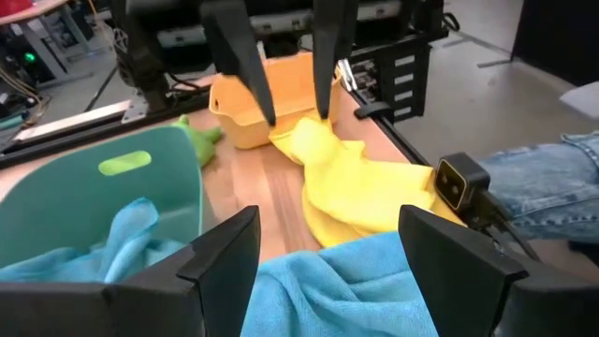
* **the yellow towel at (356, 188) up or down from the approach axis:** down
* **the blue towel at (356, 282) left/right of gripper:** right
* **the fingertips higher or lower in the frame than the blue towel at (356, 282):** higher
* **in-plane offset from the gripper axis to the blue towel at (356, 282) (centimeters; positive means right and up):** (4, -12)
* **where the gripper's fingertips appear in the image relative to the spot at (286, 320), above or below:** above
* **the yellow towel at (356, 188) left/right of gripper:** right
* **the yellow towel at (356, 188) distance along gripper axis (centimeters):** 21
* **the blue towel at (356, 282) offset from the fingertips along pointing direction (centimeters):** 11
